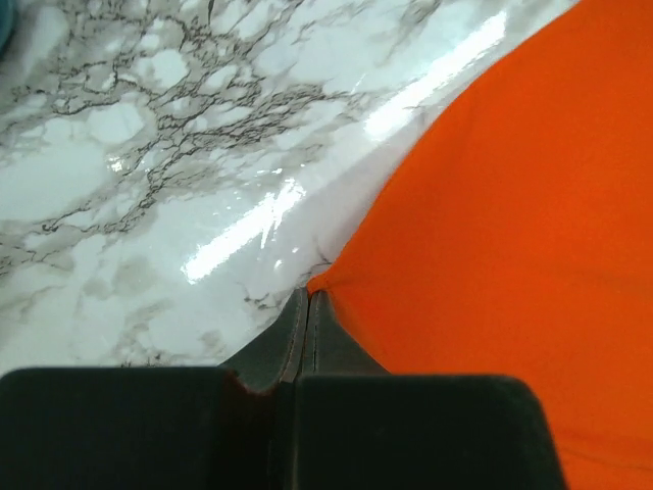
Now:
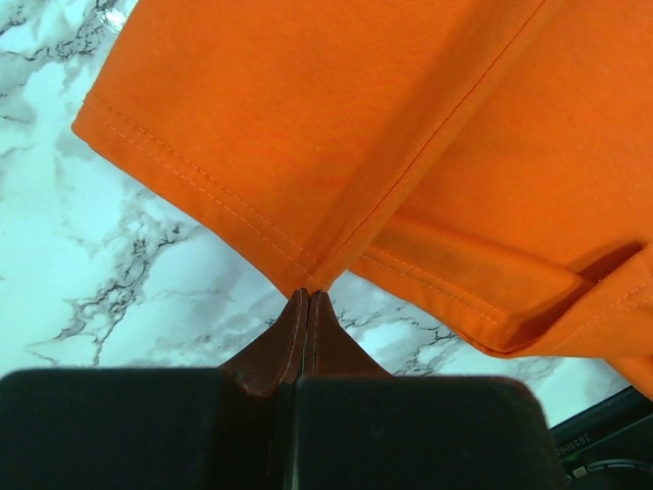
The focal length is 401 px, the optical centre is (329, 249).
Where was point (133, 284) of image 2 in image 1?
hidden
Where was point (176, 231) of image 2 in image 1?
[157, 358]
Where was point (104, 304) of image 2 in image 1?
hidden
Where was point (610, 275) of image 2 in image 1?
hidden
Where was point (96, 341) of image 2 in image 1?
hidden
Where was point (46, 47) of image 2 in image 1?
[97, 225]
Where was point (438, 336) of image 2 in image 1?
hidden
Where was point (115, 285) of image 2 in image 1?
hidden
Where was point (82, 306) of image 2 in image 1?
hidden
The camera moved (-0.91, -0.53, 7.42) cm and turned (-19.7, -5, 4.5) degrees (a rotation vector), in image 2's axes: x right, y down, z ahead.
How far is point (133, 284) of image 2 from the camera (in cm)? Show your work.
In image 1: hidden, so can't triangulate
Estimated depth ~ 20.1 cm
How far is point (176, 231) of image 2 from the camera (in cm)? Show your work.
In image 1: (157, 358)
Lens distortion: small
Without the rotation = (157, 358) rotated by (19.7, 5, -4.5) degrees = (206, 227)
Parallax in x = 206 - 176 = 30 px
Pixels from centre = 206 - 329 = -123 px
Depth = (focal length * move right - pixels from centre * move ahead) / parallax = (401 * (-0.91) - (-123) * 7.42) / 30 = (-364.91 - (-912.66)) / 30 = 547.75 / 30 = 18.3 cm
